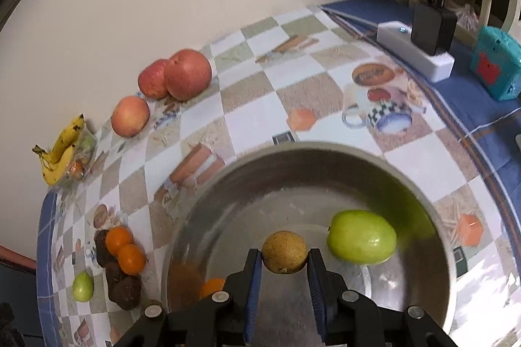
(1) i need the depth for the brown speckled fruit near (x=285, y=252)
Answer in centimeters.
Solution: About 11.3 cm.
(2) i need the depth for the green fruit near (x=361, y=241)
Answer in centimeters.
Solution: About 13.5 cm.
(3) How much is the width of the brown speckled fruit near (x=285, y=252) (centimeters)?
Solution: About 2.6 cm.
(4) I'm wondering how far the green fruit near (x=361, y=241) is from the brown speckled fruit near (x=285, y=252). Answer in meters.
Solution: About 0.055 m.
